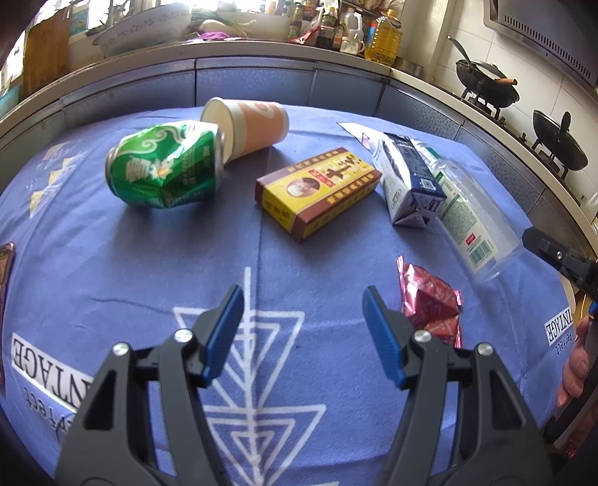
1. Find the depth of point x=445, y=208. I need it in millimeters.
I'd say 208 mm.
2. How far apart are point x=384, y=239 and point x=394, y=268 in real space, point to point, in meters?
Roughly 0.031 m in a straight line.
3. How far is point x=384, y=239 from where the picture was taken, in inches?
Approximately 7.9 in.
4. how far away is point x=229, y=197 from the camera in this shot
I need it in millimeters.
Looks like 199 mm.
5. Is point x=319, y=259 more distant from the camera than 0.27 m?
No.
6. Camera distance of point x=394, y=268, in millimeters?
Estimated at 182 mm.
